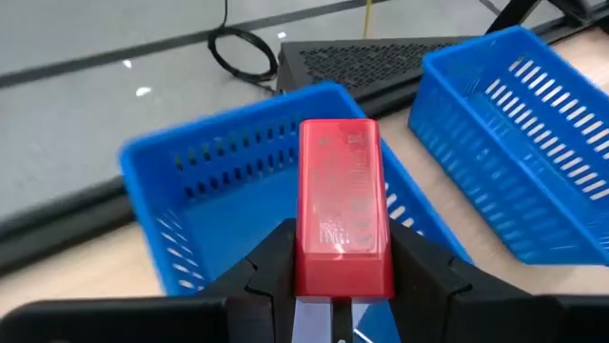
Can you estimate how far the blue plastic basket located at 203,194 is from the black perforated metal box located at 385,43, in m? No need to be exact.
around 0.70 m
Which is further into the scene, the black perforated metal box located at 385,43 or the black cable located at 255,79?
the black cable
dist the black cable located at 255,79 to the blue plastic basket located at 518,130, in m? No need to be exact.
around 1.22 m
